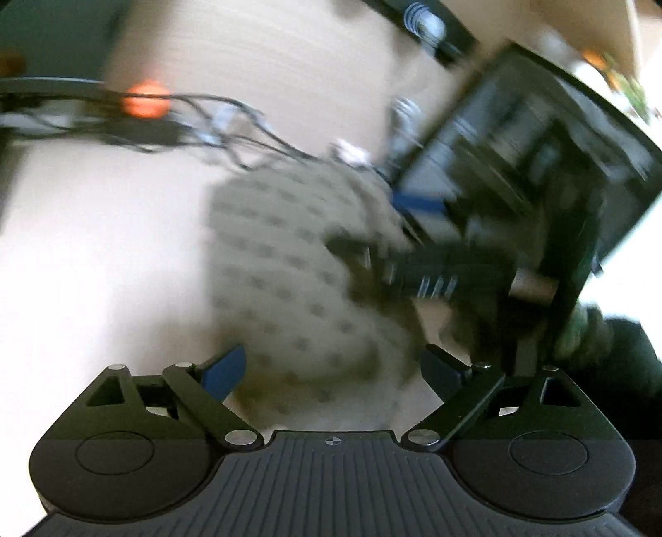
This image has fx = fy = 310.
Prompt: Of the spot at pixel (108,340) and the spot at pixel (236,142), which sits deeper in the scene?
1. the spot at pixel (236,142)
2. the spot at pixel (108,340)
Response: 1

Prompt: How far back from the lens is the spot at pixel (398,141)?
1. 5.3 cm
2. 24.8 cm
3. 11.4 cm
4. 54.0 cm
Response: 4

Prompt: Of the spot at pixel (511,464) and the spot at pixel (541,58), which has the smaller depth?
1. the spot at pixel (541,58)
2. the spot at pixel (511,464)
Response: 2

